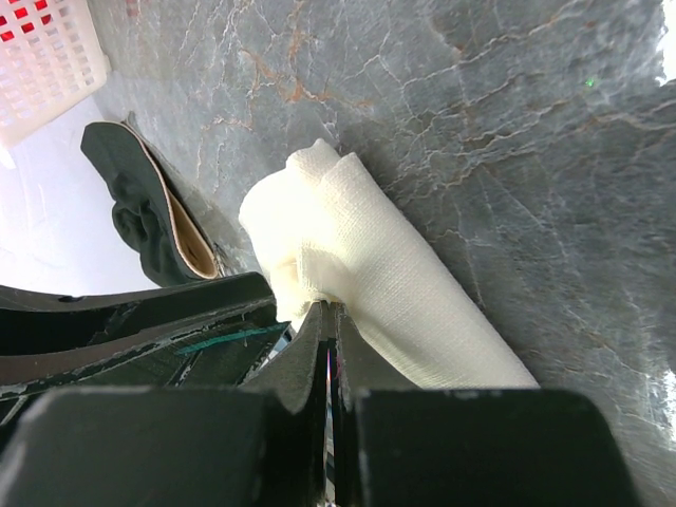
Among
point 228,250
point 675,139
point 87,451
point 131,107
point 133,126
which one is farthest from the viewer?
point 133,126

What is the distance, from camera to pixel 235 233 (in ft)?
0.950

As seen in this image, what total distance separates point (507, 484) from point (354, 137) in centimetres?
11.5

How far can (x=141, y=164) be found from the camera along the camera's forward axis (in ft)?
1.318

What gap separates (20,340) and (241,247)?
154 millimetres

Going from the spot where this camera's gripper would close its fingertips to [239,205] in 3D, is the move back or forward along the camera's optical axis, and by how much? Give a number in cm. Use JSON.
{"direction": "forward", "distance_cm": 10.2}

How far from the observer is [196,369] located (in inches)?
5.88

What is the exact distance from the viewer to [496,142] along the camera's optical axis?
0.300 ft

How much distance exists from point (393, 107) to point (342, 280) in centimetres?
5.4

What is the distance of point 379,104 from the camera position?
0.115m

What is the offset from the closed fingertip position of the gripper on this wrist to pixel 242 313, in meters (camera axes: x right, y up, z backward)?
(-0.033, -0.001, -0.004)

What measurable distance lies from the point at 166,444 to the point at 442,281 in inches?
3.85

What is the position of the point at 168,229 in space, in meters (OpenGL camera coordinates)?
(-0.163, 0.024, -0.400)

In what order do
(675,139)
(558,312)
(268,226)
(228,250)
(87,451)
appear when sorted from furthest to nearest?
(228,250), (268,226), (558,312), (675,139), (87,451)

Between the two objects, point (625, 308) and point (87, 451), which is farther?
point (625, 308)

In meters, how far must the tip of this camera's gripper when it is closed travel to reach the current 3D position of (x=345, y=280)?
0.022

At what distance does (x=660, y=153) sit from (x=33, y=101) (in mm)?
379

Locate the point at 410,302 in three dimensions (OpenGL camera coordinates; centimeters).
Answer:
(2.1, -1.4, -12.0)

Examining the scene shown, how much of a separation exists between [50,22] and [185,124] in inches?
4.90

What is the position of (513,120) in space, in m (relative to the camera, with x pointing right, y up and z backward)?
(0.037, 0.028, -0.086)

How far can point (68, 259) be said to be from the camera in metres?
0.575

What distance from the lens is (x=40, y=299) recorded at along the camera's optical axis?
0.161 m

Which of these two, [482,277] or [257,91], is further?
[257,91]

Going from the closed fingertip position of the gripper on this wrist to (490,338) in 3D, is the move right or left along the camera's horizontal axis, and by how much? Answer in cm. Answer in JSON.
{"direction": "right", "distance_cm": 4.5}

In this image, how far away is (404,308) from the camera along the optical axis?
0.121 meters

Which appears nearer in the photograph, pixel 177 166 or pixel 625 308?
pixel 625 308

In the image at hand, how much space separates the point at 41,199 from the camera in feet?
1.789
